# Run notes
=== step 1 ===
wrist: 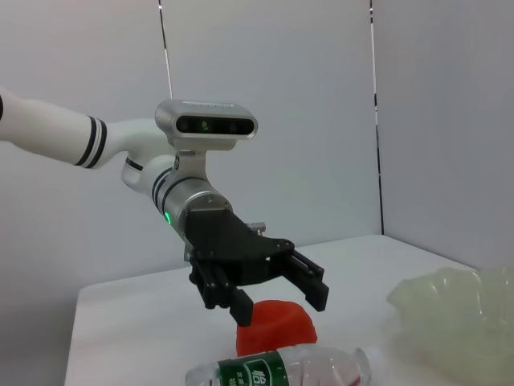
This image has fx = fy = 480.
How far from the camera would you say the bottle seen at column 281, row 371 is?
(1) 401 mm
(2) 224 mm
(1) 401 mm
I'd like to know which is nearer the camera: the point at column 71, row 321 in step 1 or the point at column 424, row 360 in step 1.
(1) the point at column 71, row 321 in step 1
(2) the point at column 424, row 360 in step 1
(2) the point at column 424, row 360 in step 1
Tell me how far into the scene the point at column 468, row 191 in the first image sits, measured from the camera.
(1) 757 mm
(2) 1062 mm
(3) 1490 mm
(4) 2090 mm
(1) 757 mm
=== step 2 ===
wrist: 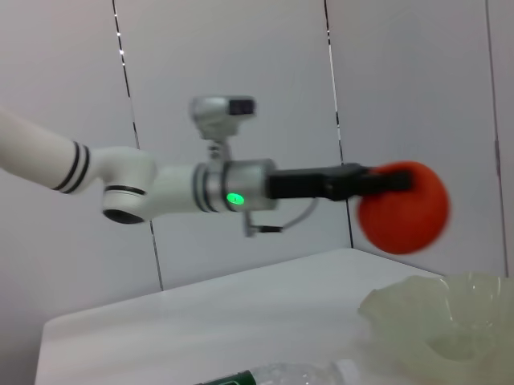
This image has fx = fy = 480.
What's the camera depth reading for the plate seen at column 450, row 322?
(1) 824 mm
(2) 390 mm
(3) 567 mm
(3) 567 mm
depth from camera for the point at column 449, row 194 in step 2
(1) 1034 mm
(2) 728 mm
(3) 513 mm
(2) 728 mm
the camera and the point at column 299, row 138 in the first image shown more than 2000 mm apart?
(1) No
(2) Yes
(1) No
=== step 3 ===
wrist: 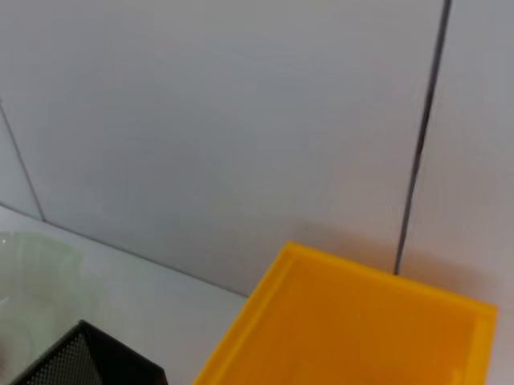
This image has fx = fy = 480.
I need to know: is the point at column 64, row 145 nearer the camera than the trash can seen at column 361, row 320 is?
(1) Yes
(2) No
(2) No
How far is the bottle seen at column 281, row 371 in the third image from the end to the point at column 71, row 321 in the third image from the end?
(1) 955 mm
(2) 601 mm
(2) 601 mm
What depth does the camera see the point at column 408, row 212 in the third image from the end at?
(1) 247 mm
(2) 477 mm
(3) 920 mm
(3) 920 mm
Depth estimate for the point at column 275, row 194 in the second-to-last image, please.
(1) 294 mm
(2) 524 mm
(2) 524 mm
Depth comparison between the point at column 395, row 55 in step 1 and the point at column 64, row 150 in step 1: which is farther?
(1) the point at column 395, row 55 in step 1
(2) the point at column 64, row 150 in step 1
(1) the point at column 395, row 55 in step 1
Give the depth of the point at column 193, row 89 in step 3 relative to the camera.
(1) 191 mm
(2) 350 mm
(2) 350 mm
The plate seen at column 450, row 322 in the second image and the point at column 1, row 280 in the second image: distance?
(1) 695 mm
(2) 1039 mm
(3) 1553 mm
(1) 695 mm
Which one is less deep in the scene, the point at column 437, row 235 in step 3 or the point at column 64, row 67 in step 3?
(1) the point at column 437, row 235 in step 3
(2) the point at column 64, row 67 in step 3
(1) the point at column 437, row 235 in step 3
